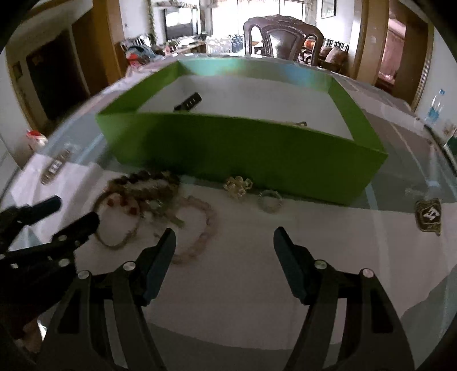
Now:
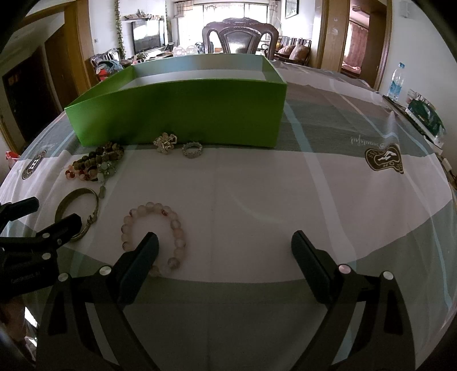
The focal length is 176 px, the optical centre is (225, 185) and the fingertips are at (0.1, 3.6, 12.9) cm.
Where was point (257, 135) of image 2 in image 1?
[339, 194]
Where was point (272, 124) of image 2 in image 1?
[356, 187]
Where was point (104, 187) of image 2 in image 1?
[155, 231]
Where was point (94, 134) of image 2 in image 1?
[134, 151]
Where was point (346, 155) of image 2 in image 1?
[401, 212]
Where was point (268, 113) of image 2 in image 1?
[356, 176]
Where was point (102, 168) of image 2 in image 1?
[150, 207]
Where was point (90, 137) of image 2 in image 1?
[128, 154]
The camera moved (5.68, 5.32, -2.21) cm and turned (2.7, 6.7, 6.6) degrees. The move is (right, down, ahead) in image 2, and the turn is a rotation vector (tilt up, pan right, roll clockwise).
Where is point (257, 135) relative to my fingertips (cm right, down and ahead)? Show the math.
Same point in image 1: (339, 194)
Lens distortion: too large to triangulate
Estimated depth ~ 16.8 cm
Right of the camera = (x - centre x) * depth / focal length = (257 - 225) * 16.8 / 176 = 3.1 cm
Down from the camera = (y - centre y) * depth / focal length = (135 - 185) * 16.8 / 176 = -4.8 cm
Offset = (right, down, depth) - fingertips = (3.1, -4.8, 16.8) - (0.1, 3.6, 12.9) = (3.0, -8.4, 3.9) cm
Between the fingers? no
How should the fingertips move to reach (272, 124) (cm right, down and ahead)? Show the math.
Same point in image 1: (356, 187)
Lens distortion: significant, but it mostly cancels in the depth
Without the rotation = (356, 187) rotated by (-2.7, -6.7, -6.6) degrees = (326, 182)
Disparity in y = 182 - 124 = 58 px
Pixels from centre = 182 - 185 = -3 px
Depth = (focal length * move down - pixels from centre * move ahead) / disparity = (176 * 5.32 - (-3) * (-2.21)) / 58 = (936.32 - 6.63) / 58 = 929.69 / 58 = 16.0 cm
Right of the camera ~ 4.5 cm
Down from the camera ~ -5.9 cm
Offset = (right, down, depth) - fingertips = (4.5, -5.9, 16.0) - (0.1, 3.6, 12.9) = (4.4, -9.5, 3.1) cm
Between the fingers? no
